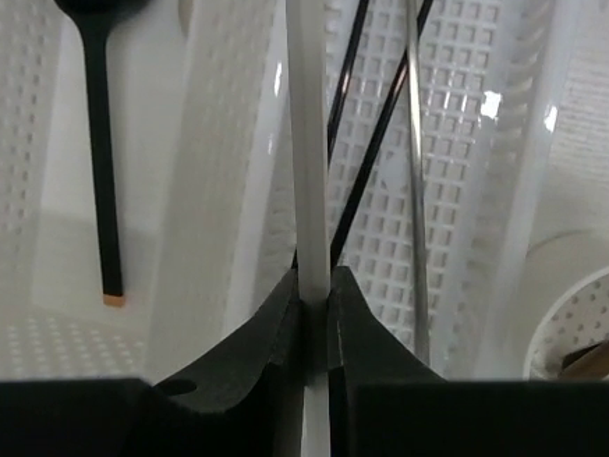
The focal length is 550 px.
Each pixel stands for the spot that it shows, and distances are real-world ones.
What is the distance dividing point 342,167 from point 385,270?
1.94 inches

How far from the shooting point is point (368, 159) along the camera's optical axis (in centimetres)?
23.6

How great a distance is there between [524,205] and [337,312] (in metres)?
0.11

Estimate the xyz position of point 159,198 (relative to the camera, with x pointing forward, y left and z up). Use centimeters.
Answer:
(26.5, 6.8, 1.4)

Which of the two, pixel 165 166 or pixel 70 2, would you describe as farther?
pixel 165 166

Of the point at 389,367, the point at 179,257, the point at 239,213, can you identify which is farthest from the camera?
the point at 239,213

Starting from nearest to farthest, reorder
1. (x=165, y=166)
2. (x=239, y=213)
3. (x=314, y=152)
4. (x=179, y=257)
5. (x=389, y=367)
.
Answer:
(x=389, y=367), (x=314, y=152), (x=179, y=257), (x=239, y=213), (x=165, y=166)

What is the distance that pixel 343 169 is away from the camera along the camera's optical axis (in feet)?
0.79

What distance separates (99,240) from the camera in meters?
0.26

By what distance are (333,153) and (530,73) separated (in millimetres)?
87

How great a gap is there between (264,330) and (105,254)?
0.19 metres

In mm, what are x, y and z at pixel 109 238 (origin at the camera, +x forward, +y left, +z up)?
(262, 90, -5)

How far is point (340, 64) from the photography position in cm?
23.7

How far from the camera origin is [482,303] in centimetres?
20.6

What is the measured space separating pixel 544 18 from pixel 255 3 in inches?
4.16

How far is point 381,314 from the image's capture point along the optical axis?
0.25 metres

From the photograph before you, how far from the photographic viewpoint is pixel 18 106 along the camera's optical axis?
25.3cm

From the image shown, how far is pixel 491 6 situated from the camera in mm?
219

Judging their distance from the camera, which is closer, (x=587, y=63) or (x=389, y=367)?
(x=389, y=367)

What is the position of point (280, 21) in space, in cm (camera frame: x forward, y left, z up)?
(20.4, 0.9, 7.7)

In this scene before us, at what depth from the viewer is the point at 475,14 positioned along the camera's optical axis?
0.724 feet

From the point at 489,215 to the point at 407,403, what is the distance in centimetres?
20.2
